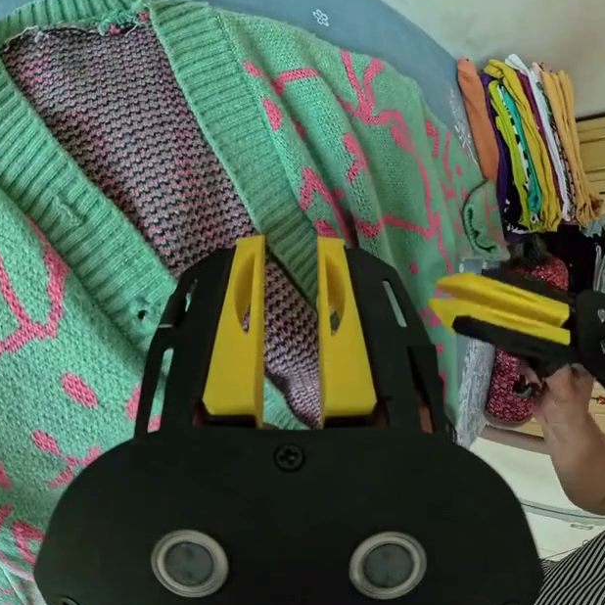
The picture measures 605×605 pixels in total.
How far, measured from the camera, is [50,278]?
114 millimetres

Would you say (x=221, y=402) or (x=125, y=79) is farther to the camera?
(x=125, y=79)

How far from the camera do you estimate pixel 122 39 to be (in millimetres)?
110

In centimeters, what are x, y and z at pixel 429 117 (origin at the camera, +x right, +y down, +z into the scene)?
(19.1, -25.9, 31.6)

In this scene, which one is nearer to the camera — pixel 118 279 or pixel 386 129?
pixel 118 279

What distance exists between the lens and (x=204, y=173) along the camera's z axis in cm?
17.0

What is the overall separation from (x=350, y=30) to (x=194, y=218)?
331mm

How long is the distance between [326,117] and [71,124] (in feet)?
0.618

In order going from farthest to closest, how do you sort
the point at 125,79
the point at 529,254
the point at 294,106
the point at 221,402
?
1. the point at 529,254
2. the point at 294,106
3. the point at 125,79
4. the point at 221,402

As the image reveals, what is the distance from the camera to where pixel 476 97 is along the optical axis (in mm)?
458

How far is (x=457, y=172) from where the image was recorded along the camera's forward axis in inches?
16.13

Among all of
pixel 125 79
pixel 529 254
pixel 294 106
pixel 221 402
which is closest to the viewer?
pixel 221 402

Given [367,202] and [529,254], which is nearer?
[367,202]

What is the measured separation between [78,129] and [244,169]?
0.119 m

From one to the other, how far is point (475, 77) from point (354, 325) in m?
0.752

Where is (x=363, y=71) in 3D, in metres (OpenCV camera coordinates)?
(0.068, -0.233, 0.214)

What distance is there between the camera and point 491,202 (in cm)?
49.2

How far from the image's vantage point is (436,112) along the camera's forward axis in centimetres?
38.4

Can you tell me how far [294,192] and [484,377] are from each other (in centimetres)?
72.3

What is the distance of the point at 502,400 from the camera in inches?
24.88

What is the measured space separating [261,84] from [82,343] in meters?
0.212

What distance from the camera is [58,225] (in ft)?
0.389

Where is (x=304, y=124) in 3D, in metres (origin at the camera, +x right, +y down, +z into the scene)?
(0.003, -0.139, 0.187)
